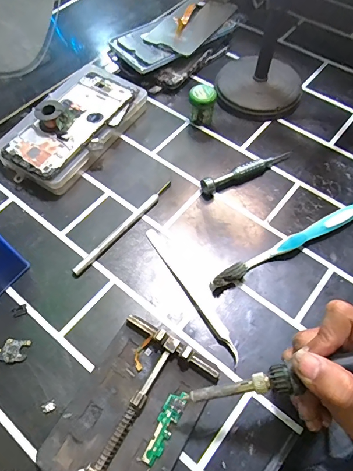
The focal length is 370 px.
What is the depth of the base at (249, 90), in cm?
46.6
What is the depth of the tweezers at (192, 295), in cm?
33.8
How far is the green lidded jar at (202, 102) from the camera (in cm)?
43.9
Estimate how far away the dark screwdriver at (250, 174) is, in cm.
40.5
